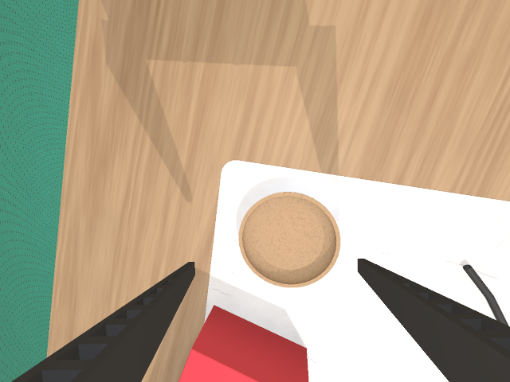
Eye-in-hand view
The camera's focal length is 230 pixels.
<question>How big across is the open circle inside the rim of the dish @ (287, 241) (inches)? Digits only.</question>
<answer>2.7</answer>
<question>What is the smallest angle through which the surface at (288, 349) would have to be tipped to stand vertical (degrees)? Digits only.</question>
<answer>0</answer>
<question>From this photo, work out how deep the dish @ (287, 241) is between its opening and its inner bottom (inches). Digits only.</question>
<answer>0.3</answer>
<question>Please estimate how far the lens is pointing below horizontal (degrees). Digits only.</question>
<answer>77</answer>
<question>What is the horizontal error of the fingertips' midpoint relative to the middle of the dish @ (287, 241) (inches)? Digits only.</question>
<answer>0.4</answer>
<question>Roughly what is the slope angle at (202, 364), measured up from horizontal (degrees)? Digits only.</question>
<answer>0</answer>
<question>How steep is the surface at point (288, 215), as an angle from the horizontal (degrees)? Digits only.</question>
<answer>0</answer>
